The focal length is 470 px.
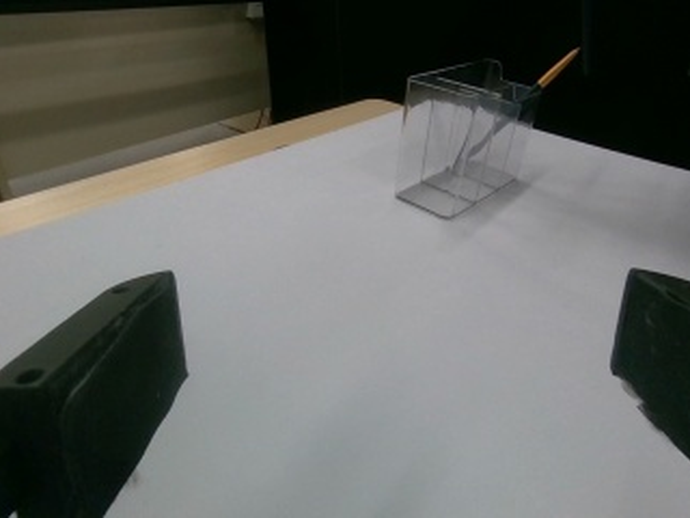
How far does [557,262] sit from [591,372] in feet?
0.351

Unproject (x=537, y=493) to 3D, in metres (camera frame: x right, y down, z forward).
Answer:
(0.080, 0.097, 0.192)

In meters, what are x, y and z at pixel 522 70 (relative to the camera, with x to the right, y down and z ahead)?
(0.382, -0.405, 0.995)

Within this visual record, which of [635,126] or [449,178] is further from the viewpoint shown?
[635,126]

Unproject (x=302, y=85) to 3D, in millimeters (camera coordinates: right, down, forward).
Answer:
(-130, -540, 1456)

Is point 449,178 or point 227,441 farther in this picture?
point 449,178

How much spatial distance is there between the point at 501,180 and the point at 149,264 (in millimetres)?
303

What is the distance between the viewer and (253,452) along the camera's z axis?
0.202 m

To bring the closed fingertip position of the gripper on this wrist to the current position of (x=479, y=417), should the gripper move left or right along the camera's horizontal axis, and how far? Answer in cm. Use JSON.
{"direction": "right", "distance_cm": 5.3}

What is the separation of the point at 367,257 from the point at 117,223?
0.617 ft

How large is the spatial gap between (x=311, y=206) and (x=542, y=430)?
0.243 m

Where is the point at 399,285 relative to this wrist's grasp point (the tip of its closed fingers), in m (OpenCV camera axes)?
(0.025, 0.010, 0.192)

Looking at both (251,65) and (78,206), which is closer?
(78,206)

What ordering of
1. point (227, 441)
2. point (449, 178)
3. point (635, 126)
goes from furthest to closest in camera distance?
1. point (635, 126)
2. point (449, 178)
3. point (227, 441)

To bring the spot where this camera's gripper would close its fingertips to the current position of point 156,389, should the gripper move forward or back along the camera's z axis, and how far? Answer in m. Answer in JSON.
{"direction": "back", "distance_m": 0.034}

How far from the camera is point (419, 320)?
278 mm

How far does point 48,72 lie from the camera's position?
1269 millimetres

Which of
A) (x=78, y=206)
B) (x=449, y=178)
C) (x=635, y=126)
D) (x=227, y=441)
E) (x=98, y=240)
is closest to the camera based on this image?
(x=227, y=441)

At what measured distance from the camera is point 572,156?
512 millimetres

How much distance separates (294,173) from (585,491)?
338 millimetres

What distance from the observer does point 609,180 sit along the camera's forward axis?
461mm

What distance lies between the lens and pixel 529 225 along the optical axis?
1.242ft

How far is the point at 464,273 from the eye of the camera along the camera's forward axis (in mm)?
319

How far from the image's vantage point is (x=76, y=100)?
1350mm

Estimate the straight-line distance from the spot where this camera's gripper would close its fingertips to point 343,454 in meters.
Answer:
0.119

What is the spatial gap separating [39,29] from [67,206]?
112.3 centimetres

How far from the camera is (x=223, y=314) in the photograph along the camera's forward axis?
27.3 centimetres
